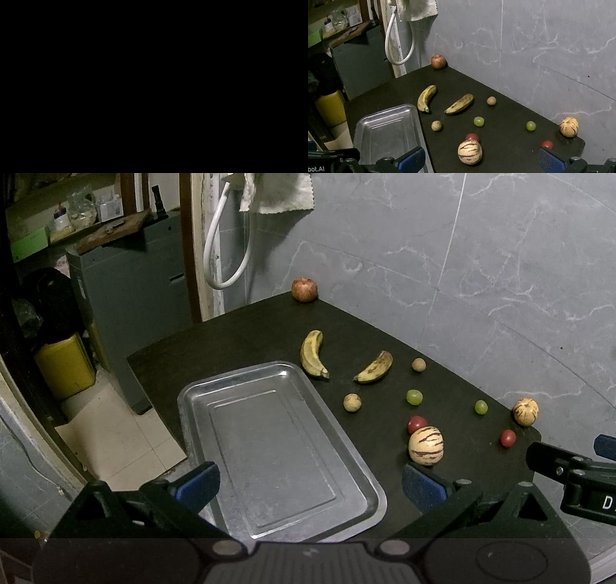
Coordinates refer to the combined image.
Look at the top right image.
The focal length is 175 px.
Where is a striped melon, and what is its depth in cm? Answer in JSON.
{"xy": [469, 151], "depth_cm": 34.1}
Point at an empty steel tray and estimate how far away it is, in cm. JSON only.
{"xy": [370, 122], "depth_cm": 46.2}
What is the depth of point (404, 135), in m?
0.43
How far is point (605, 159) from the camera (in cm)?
38.4
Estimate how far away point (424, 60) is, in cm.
91.8
